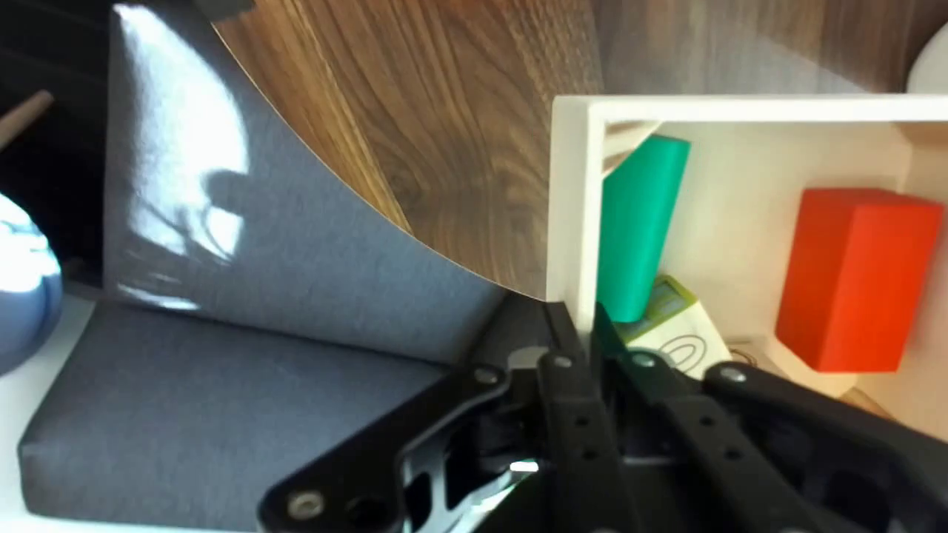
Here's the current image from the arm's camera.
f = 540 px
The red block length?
about 69 millimetres
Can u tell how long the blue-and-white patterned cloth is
no blue-and-white patterned cloth visible
